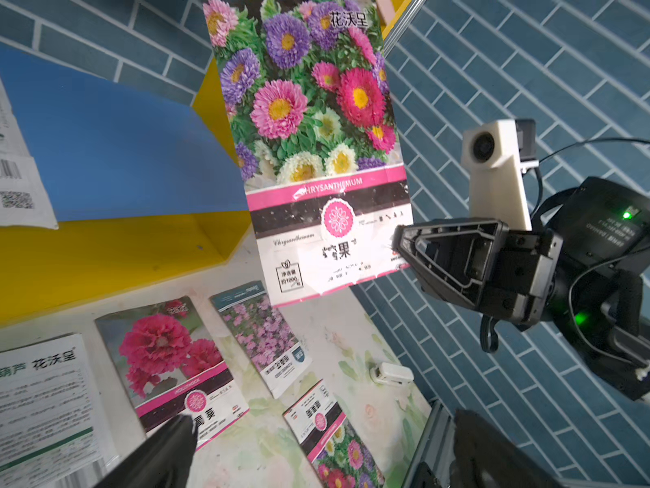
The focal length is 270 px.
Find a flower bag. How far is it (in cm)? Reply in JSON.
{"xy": [300, 59], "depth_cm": 17.4}
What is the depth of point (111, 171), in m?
0.26
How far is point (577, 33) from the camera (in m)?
0.51
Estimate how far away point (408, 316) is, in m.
0.72
